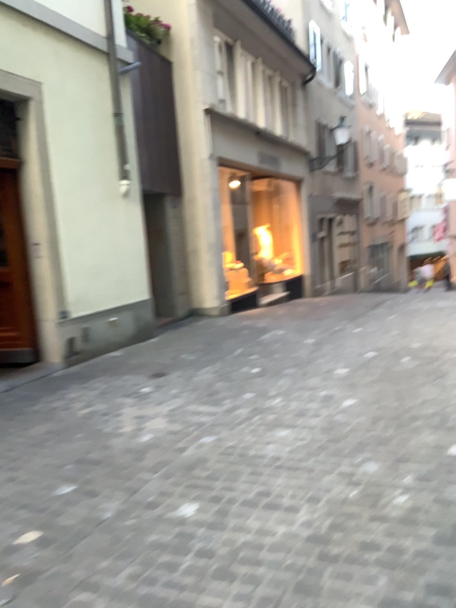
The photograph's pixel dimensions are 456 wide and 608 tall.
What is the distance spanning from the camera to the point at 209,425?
3.70m

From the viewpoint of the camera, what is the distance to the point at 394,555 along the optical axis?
2.05m

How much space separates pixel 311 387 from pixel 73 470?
224cm

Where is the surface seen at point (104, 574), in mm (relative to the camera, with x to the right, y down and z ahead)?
(-503, 1141, 2092)

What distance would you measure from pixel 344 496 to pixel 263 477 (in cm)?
48

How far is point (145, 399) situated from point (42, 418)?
0.84 metres

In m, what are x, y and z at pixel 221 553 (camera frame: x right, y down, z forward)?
(-0.03, 1.08, 2.16)

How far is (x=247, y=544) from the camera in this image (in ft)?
7.23

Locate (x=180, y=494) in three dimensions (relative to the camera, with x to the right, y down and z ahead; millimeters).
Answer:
(-246, 1043, 2699)

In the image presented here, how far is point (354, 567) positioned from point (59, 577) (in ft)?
3.93

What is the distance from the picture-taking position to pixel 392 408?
3773 mm

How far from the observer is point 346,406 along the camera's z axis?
3.91m

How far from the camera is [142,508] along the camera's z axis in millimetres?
2576

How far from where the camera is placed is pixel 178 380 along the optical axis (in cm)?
496

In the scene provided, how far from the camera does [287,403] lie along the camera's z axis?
409 cm

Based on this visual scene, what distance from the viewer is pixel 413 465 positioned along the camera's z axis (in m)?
2.81
